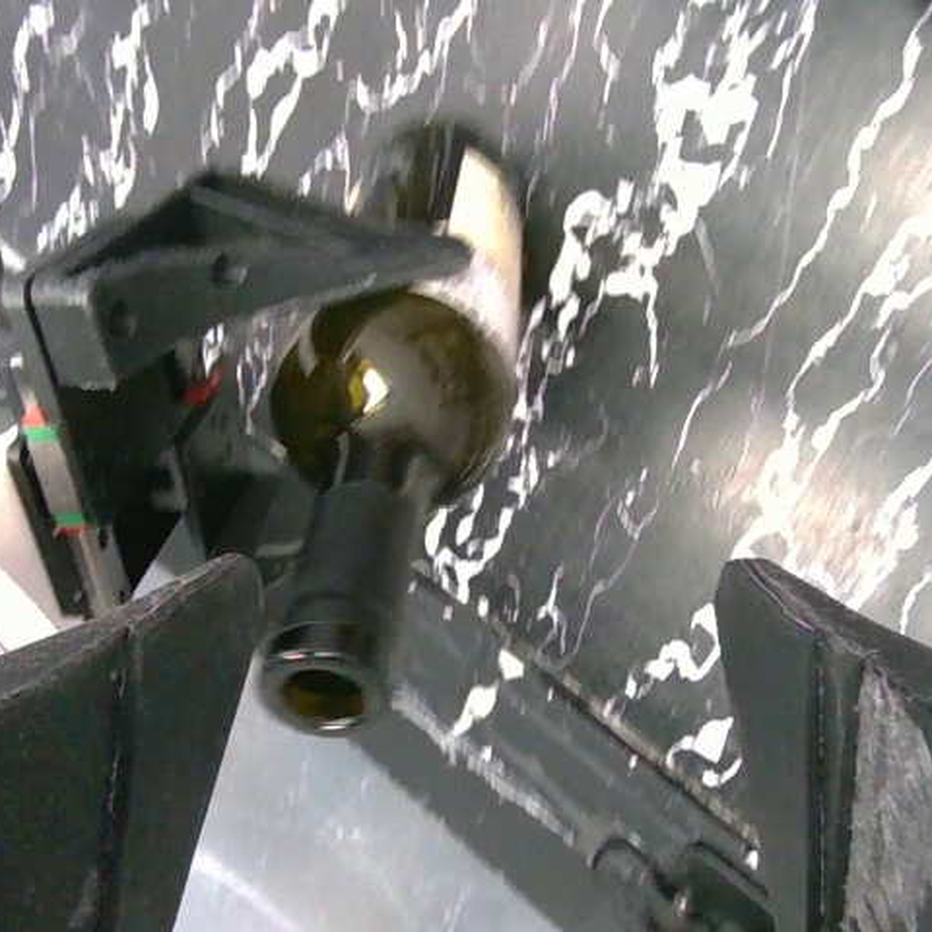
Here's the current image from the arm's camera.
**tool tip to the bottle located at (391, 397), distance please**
10.6cm

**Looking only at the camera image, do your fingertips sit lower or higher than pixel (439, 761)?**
higher

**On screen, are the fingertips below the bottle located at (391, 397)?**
yes

